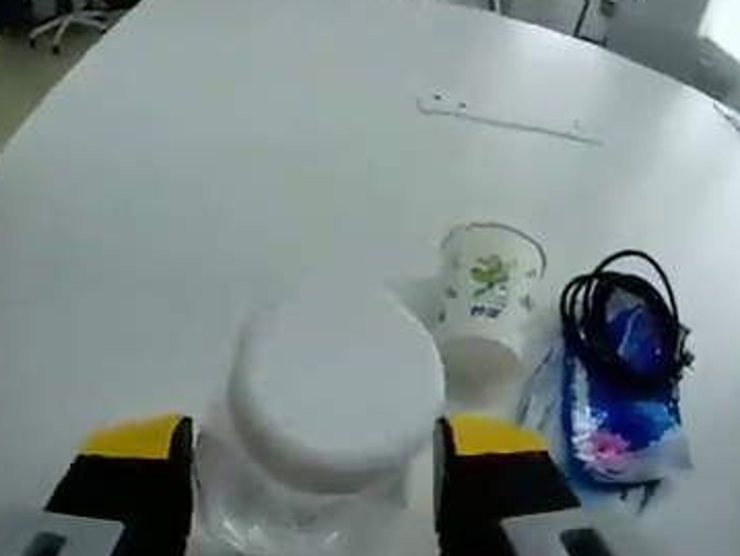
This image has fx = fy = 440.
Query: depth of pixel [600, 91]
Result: About 0.712 m
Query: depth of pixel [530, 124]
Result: About 0.522 m
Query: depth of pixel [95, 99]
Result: About 0.379 m
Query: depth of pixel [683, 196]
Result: About 0.513 m
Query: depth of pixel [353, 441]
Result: About 0.082 m
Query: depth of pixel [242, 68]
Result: About 0.470 m
